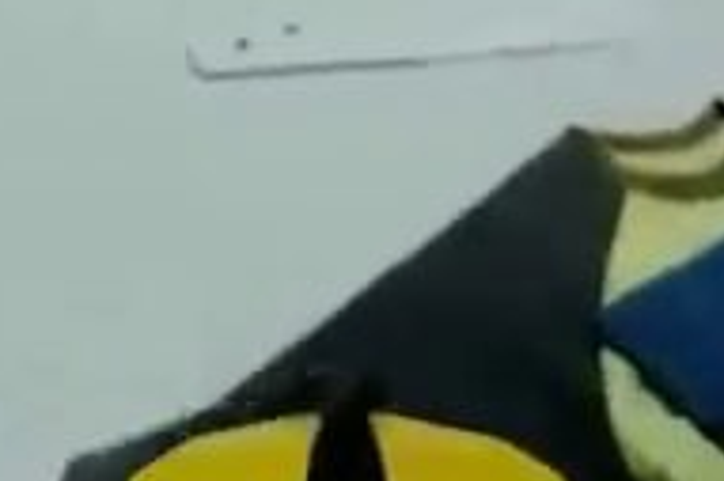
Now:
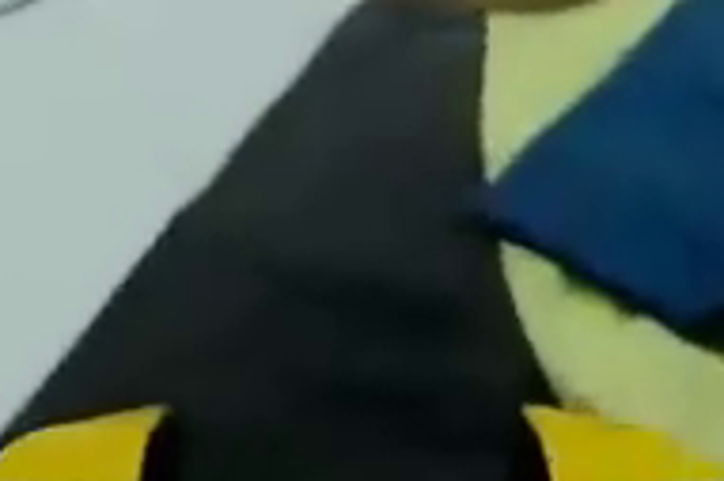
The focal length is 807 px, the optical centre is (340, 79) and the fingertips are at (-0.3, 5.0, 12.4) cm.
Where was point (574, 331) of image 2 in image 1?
[638, 414]
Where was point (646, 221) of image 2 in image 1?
[701, 357]
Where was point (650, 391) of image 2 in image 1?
[679, 469]
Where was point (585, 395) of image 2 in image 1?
[641, 460]
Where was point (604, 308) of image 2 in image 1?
[660, 405]
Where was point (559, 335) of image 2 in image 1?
[628, 414]
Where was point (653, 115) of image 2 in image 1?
out of view
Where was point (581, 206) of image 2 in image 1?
[662, 336]
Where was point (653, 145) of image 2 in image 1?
[721, 309]
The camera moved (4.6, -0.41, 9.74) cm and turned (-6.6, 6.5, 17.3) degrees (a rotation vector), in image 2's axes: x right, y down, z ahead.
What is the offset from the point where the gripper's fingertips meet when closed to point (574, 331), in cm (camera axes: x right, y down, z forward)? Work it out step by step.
Match in image 1: (638, 414)
Lens distortion: too large to triangulate
Depth by eye ≈ 17.7 cm
Right of the camera ≈ 5.5 cm
Down from the camera ≈ 5.9 cm
Offset = (right, down, depth) − fingertips = (5.5, 5.9, 17.7) − (-0.3, 5.0, 12.4) = (5.8, 0.9, 5.3) cm
Between the fingers? no
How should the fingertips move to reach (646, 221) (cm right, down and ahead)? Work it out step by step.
Match in image 1: (701, 357)
Lens distortion: too large to triangulate
Depth by eye ≈ 20.0 cm
Right of the camera ≈ 8.1 cm
Down from the camera ≈ 3.7 cm
Offset = (right, down, depth) − fingertips = (8.1, 3.7, 20.0) − (-0.3, 5.0, 12.4) = (8.4, -1.3, 7.6) cm
Between the fingers? no
